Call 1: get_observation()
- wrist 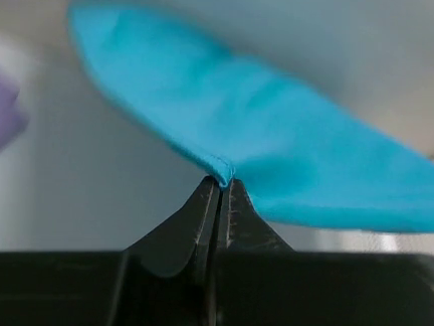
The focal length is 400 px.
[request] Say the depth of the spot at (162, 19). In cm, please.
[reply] 50.8 centimetres
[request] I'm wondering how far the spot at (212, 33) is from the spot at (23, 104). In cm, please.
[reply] 26.5 centimetres
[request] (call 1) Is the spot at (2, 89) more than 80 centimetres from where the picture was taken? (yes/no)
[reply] No
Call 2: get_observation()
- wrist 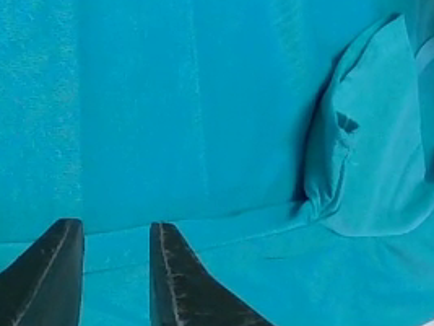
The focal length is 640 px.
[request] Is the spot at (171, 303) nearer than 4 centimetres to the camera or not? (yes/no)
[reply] No
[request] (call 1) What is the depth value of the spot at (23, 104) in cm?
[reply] 50.8 centimetres
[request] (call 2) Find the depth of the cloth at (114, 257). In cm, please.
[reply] 22.7 centimetres
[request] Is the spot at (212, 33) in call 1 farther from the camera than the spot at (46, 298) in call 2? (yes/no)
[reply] Yes
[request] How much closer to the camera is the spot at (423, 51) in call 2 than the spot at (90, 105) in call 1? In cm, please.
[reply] 12.9 centimetres
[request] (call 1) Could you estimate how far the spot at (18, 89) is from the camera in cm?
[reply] 51.2 centimetres
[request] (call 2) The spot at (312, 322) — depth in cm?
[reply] 33.7 centimetres
